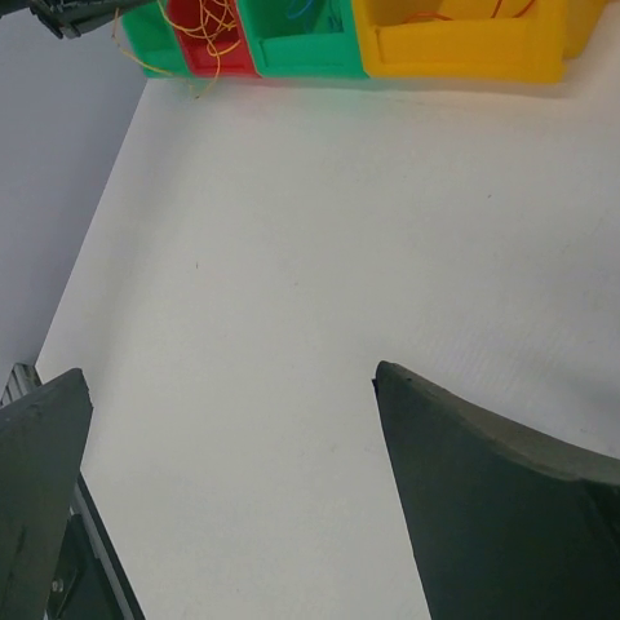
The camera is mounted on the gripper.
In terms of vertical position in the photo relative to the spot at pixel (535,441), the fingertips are further up.
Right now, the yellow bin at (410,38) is 23.6 cm from the gripper tips.
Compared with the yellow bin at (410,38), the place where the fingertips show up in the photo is lower.
